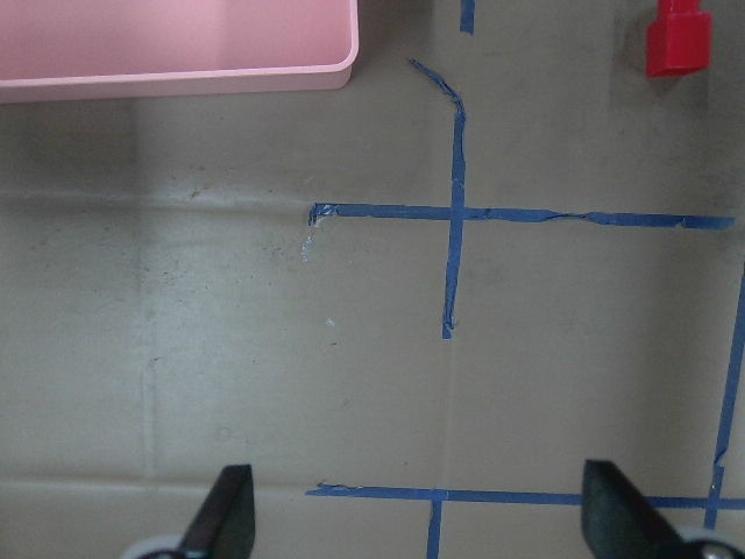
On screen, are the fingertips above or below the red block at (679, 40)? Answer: below
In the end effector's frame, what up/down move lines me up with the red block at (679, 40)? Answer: up by 7.9 in
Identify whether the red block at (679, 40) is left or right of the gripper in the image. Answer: right
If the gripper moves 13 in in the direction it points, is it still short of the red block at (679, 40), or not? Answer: no
